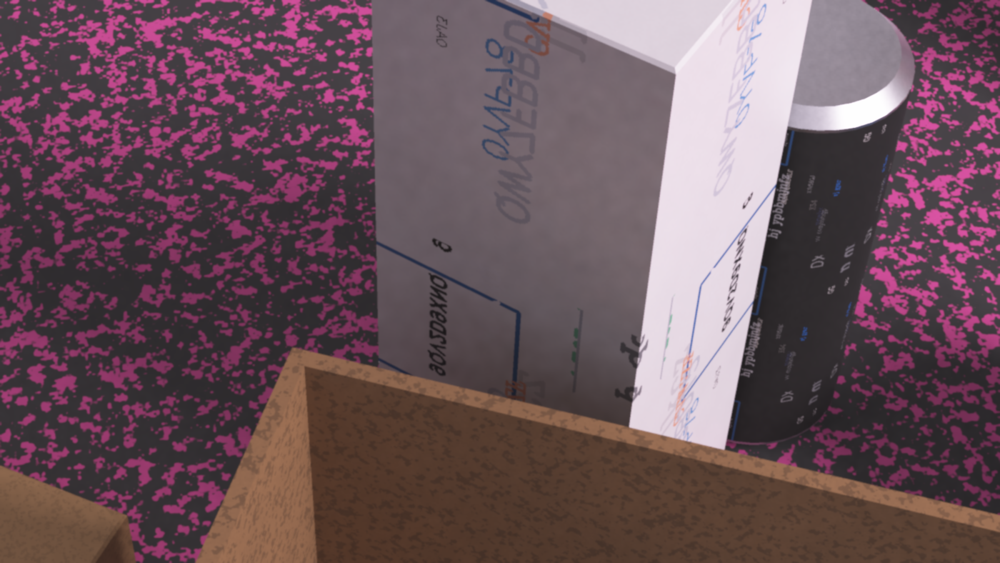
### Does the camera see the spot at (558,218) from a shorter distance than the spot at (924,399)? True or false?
True

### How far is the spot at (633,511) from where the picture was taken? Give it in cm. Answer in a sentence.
In this image, the depth of the spot at (633,511) is roughly 44.8cm.

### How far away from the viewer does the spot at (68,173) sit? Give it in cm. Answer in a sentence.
Along the camera's viewing axis, the spot at (68,173) is 64.5cm out.

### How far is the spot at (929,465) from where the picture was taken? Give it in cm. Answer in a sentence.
The spot at (929,465) sits 57.9cm from the camera.

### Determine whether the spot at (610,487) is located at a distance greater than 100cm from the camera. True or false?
False

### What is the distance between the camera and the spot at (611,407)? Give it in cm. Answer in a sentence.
The estimated depth of the spot at (611,407) from the camera is 46.6cm.

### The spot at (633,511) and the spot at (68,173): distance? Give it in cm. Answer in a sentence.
The Euclidean distance from the spot at (633,511) to the spot at (68,173) measures 27.3cm.

